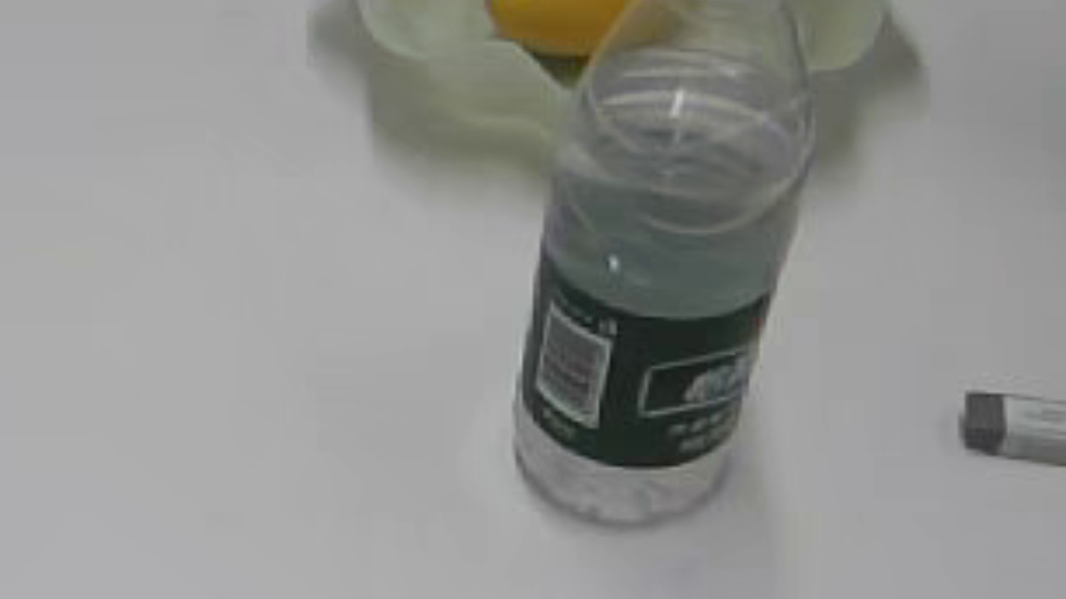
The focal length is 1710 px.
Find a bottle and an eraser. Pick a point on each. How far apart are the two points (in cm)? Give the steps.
Bottle: pixel (684, 158), depth ≈ 37.5 cm
Eraser: pixel (1008, 426), depth ≈ 47.0 cm
Gap in the image plane ≈ 12.1 cm
Depth gap = 47.0 - 37.5 = 9.5 cm
Distance = √(gap in the image plane² + depth gap²) = √(12.1² + 9.5²) = 15.4 cm
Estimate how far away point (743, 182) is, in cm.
37.9
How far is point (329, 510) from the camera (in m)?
0.46
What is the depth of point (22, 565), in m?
0.45
